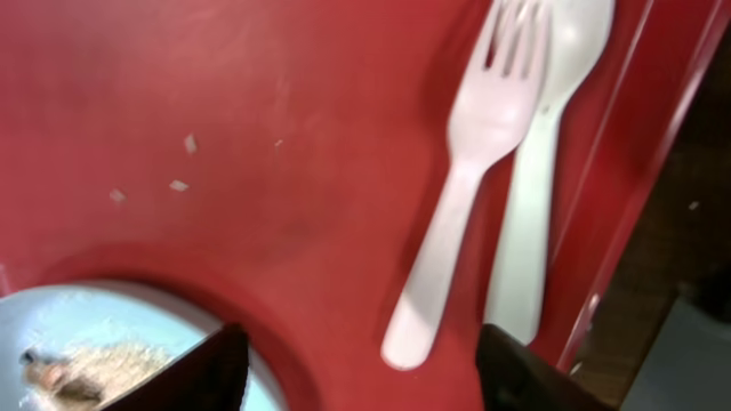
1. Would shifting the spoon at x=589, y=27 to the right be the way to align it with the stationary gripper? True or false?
false
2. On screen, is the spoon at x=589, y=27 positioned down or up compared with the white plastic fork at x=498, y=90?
up
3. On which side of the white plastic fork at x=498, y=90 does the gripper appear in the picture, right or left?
left
